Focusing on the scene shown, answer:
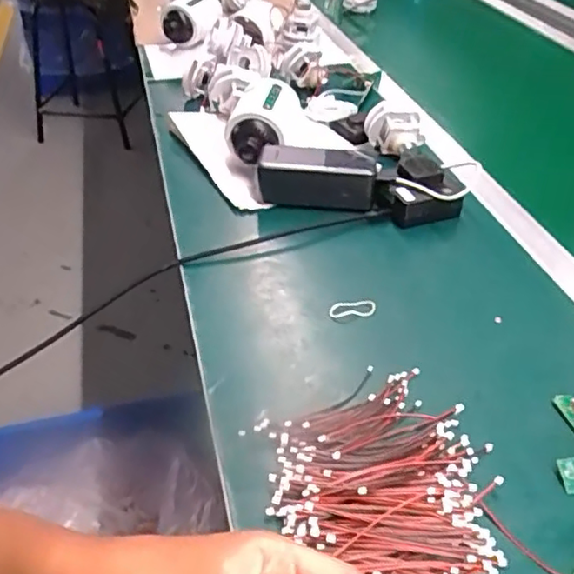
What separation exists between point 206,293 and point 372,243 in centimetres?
18.0

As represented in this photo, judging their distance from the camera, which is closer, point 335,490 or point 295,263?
point 335,490

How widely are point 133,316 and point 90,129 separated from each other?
3.425ft

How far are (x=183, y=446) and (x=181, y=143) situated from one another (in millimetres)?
498

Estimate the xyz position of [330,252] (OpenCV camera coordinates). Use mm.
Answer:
(44, -35, 607)

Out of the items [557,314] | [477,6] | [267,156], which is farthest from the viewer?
[477,6]

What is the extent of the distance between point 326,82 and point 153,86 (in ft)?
0.844

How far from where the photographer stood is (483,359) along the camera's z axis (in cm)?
49.6

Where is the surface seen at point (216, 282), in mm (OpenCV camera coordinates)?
(-67, -5, 582)

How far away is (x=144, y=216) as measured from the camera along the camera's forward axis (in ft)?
7.221

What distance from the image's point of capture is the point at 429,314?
0.542m

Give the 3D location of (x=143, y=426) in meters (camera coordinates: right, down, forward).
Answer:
(-0.236, 0.230, 1.019)

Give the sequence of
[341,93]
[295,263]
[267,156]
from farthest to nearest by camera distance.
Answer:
1. [341,93]
2. [267,156]
3. [295,263]

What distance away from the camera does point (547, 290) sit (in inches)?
22.08

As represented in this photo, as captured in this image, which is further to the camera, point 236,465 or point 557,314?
point 557,314

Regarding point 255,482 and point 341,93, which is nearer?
point 255,482

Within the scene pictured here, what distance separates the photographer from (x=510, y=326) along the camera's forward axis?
529 mm

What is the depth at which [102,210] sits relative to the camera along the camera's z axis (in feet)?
7.662

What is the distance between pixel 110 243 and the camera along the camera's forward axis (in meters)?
2.276

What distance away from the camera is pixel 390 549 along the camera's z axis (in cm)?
37.5

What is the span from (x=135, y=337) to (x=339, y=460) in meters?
1.223

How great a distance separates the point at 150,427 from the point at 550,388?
0.711 meters

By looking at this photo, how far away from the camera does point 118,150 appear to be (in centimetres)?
222.6
